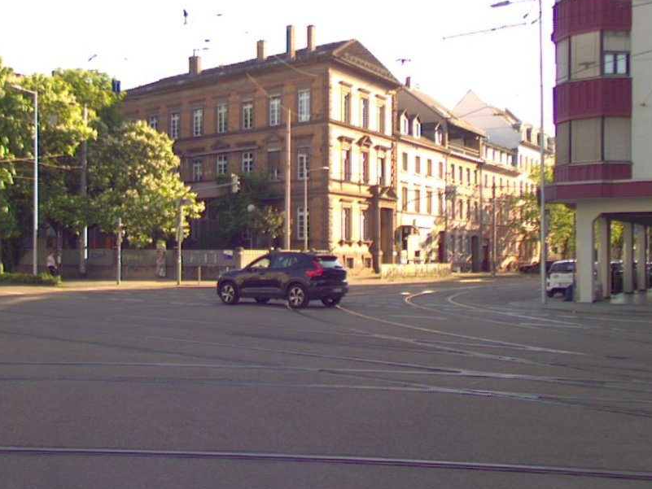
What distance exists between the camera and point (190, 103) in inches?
2604

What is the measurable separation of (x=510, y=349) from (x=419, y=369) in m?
3.20

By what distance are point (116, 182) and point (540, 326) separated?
34.6 metres

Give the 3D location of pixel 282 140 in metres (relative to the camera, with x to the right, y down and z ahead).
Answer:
(-3.32, -7.52, 60.41)

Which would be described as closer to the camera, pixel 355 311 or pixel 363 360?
pixel 363 360

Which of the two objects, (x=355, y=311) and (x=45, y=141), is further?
(x=45, y=141)

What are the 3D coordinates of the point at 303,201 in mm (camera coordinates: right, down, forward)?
(-1821, -3067, 59146)

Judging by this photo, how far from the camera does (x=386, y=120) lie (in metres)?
67.1

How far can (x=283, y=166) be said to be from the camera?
198ft

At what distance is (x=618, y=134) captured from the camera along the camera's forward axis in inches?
1092

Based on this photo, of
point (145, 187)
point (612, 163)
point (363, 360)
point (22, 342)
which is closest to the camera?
point (363, 360)

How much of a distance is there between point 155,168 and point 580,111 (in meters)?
26.9

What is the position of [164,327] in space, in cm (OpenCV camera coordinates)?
(-321, 159, 1573)

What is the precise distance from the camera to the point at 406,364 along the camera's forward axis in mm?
11071

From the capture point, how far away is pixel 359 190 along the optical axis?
6233 centimetres

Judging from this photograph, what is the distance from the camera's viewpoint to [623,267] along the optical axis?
35.9 m

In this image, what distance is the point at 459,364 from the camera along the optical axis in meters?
11.1

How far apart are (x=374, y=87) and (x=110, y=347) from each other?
5485 centimetres

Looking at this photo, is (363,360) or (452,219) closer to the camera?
(363,360)

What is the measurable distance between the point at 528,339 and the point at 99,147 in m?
47.7

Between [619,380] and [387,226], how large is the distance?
56.9m

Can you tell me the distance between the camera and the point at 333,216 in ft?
193

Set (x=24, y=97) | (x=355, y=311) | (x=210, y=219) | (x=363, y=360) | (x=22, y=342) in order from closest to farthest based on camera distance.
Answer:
(x=363, y=360) → (x=22, y=342) → (x=355, y=311) → (x=24, y=97) → (x=210, y=219)
